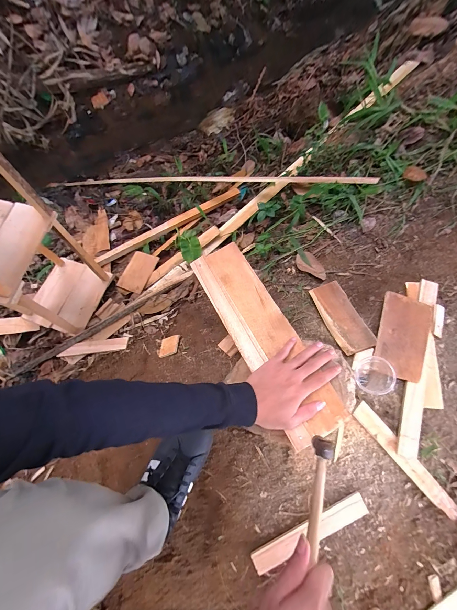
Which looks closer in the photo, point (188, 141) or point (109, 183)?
point (109, 183)

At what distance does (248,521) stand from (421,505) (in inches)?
15.53

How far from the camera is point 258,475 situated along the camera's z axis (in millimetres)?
544

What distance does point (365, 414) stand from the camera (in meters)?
0.542

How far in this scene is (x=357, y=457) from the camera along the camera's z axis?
54.7cm

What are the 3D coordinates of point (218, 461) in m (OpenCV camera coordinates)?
(-0.022, 0.339, 0.558)

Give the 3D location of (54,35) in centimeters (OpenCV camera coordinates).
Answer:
(-103.6, -160.7, 154.2)

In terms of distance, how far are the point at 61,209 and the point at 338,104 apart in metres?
1.292

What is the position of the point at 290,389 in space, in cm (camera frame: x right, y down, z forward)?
(9.9, 13.4, 41.1)

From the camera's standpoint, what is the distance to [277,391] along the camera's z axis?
0.408 meters

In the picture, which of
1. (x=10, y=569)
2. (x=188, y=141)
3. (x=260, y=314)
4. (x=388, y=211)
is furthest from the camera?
(x=188, y=141)

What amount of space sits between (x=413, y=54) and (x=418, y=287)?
1157 millimetres

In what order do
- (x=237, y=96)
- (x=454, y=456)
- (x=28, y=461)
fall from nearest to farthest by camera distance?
1. (x=28, y=461)
2. (x=454, y=456)
3. (x=237, y=96)

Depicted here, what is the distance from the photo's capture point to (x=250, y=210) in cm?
96.6

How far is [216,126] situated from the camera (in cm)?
150.8

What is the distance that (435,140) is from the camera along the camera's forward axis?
70.0cm

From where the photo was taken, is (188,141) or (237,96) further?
(237,96)

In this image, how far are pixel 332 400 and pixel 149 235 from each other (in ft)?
2.845

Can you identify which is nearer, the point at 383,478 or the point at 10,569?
the point at 10,569

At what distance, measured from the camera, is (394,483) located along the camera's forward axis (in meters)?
0.554

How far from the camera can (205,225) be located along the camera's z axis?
1033mm

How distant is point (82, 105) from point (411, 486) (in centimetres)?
232.1

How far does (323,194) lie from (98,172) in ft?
4.091
